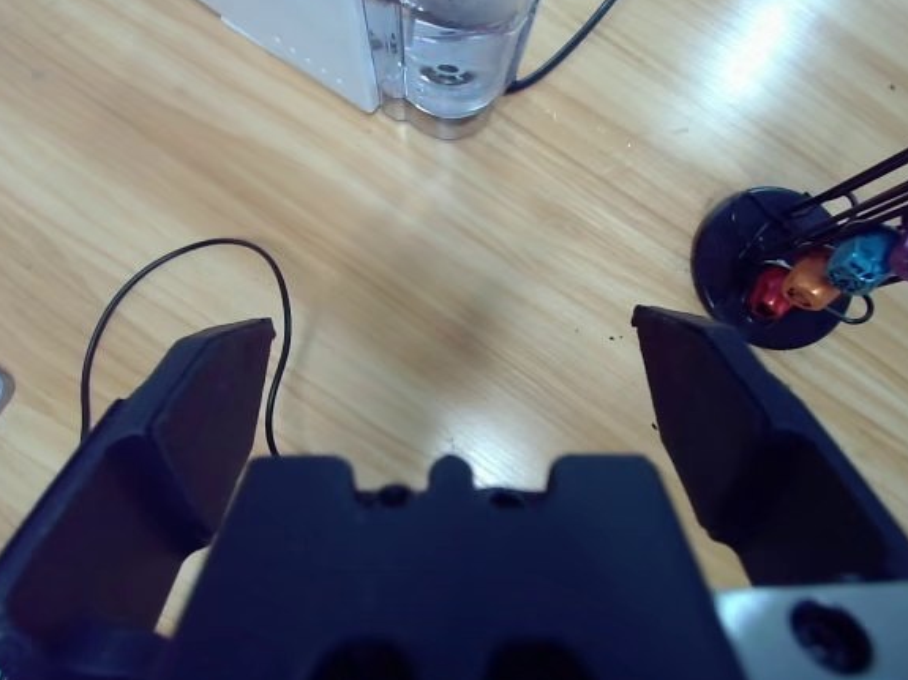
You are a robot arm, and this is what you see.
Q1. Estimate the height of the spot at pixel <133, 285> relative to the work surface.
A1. 0.000m

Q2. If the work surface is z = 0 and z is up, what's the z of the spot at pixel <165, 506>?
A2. 0.215m

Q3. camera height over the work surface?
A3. 0.300m

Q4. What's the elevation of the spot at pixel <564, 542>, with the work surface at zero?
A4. 0.248m

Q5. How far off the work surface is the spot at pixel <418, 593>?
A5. 0.251m

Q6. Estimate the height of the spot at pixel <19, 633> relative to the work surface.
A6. 0.243m

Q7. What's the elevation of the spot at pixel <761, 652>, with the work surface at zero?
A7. 0.255m

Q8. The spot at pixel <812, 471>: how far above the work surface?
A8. 0.230m

